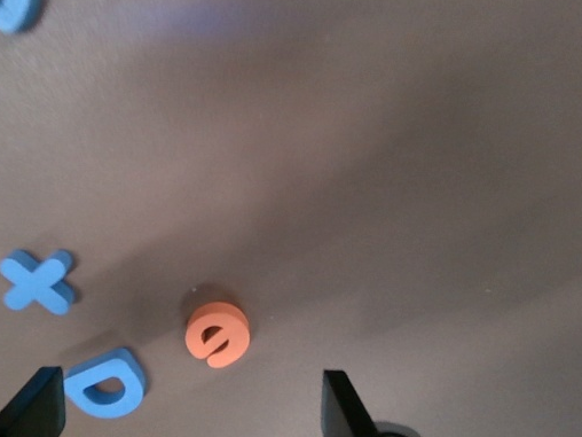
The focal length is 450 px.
To bring the tool in line with the blue cross near (38, 282), nudge it left.
Counting only the direction the gripper points, the blue cross near (38, 282) is ahead of the jaw tips by 1.1 cm.
